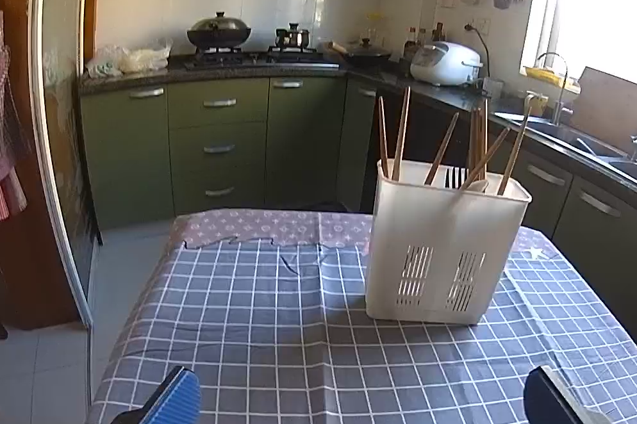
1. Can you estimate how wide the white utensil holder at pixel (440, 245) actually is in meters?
0.137
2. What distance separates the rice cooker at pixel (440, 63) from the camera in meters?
1.568
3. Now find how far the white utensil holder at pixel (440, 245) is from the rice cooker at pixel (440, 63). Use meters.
1.508
